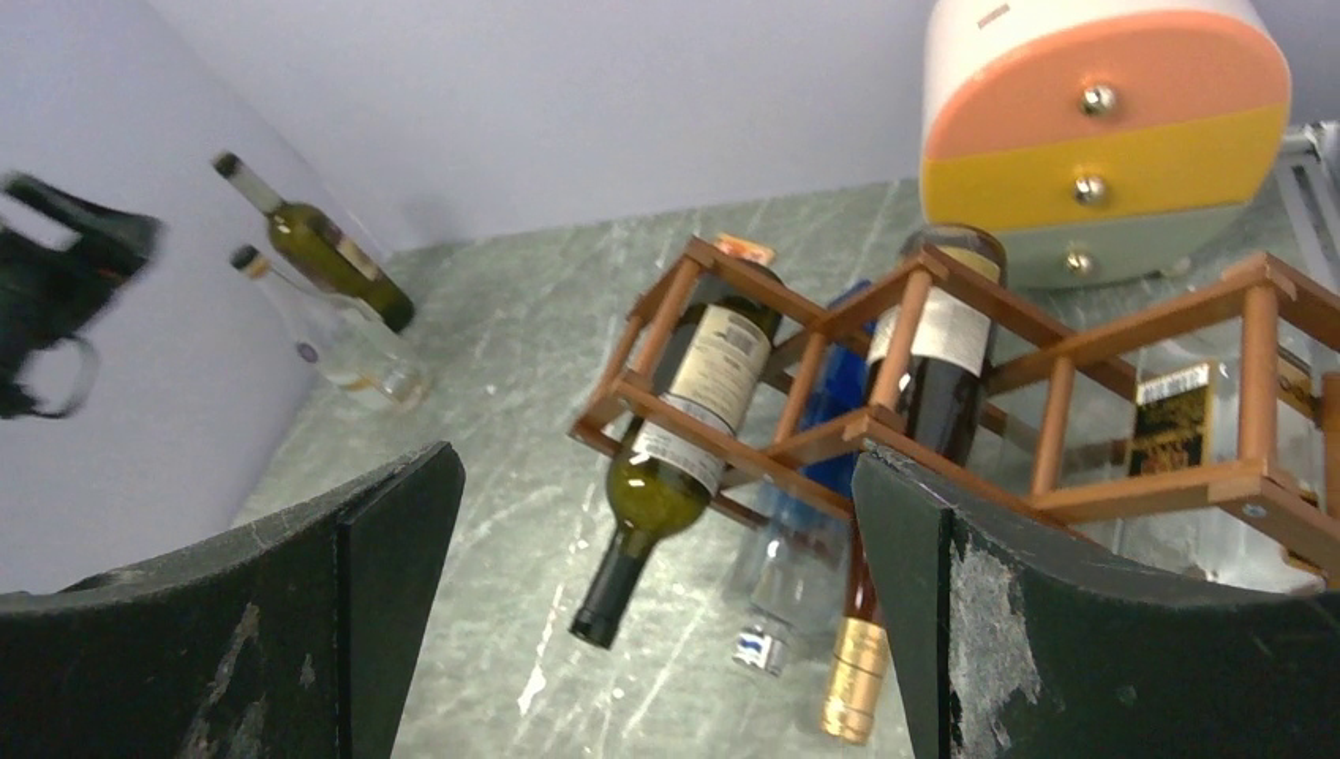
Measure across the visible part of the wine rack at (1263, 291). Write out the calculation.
Actual size ≈ 40.0 cm
Edges: (612, 355), (1275, 413)
Size in pixels = √((1275 − 612)² + (413 − 355)²) = 666 px
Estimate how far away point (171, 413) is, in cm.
81.1
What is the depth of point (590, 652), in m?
0.58
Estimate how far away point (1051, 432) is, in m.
0.38
